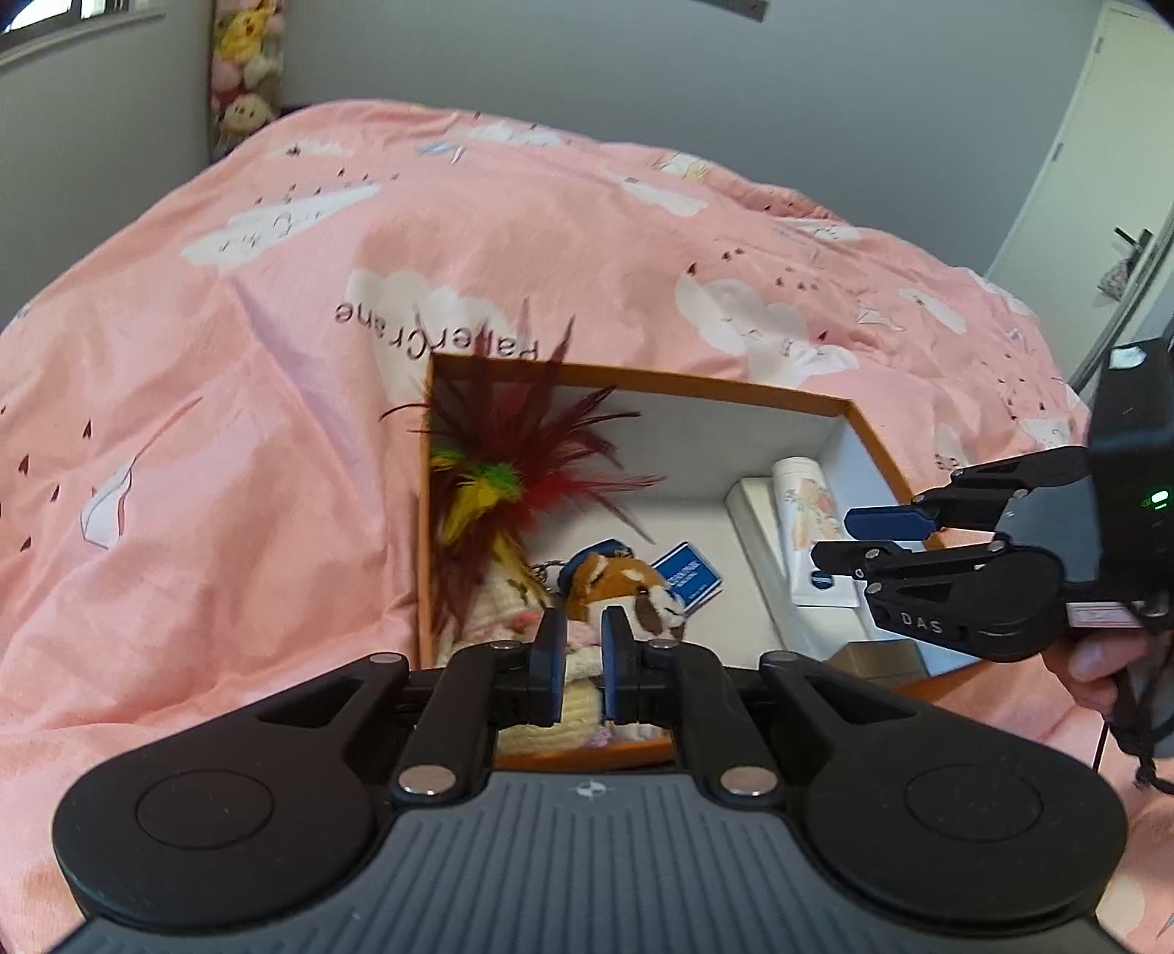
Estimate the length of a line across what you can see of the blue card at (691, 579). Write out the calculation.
Actual span ≈ 4.0 cm
Edges: (672, 550), (707, 602)
Apparent span = √((707 - 672)² + (602 - 550)²) = 63 px
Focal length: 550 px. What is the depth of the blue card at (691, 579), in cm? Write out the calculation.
Distance from the camera = focal length × actual span / apparent span = 550 × 4.0 / 63 = 34.9 cm
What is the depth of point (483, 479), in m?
0.238
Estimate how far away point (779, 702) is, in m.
0.082
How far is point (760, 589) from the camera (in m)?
0.356
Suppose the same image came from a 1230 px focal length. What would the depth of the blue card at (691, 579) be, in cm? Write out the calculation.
Distance from the camera = focal length × actual span / apparent span = 1230 × 4.0 / 63 = 78.1 cm
